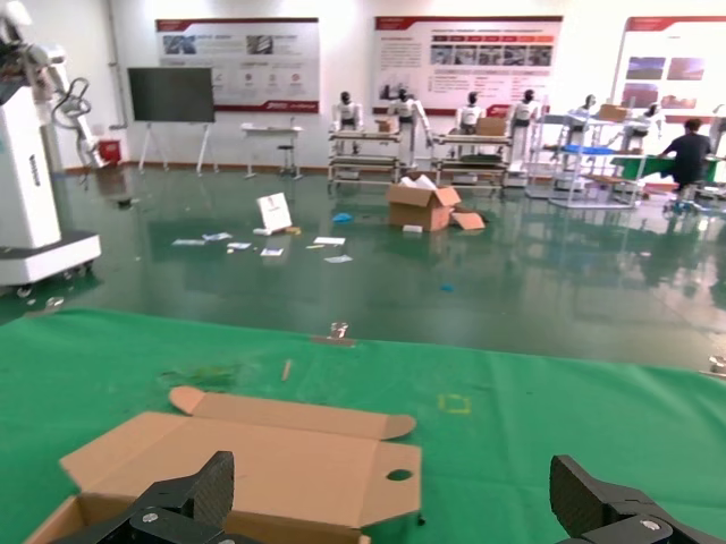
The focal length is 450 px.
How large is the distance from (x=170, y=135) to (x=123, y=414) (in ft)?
23.972

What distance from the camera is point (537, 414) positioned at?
55.9 centimetres

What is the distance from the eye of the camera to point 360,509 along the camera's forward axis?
0.358 metres

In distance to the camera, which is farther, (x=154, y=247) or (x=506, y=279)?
(x=154, y=247)

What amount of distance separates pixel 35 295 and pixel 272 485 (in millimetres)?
2933

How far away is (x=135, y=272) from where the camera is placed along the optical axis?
3.105 meters

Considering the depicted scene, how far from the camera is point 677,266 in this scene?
13.079ft

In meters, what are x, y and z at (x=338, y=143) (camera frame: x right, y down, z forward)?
(-0.390, -1.910, 6.453)

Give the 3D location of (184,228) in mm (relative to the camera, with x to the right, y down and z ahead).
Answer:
(-1721, -442, 4212)

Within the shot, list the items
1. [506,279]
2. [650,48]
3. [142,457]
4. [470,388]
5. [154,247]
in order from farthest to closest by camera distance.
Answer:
[650,48] > [154,247] > [506,279] > [470,388] > [142,457]

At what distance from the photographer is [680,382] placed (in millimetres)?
634

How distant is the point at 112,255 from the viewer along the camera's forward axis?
3413mm

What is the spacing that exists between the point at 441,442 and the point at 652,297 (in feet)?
11.245

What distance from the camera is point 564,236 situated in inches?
185.40

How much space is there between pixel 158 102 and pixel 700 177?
749.2 centimetres

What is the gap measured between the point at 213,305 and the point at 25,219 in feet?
3.695

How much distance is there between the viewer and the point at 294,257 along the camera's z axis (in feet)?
11.796

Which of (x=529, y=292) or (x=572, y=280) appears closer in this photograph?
(x=529, y=292)

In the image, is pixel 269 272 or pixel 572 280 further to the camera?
pixel 572 280

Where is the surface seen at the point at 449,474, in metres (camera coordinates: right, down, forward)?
(0.088, 0.208, 0.460)

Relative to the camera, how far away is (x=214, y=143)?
689.0 cm

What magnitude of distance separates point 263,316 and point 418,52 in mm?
5208

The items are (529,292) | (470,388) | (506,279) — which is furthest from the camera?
(506,279)
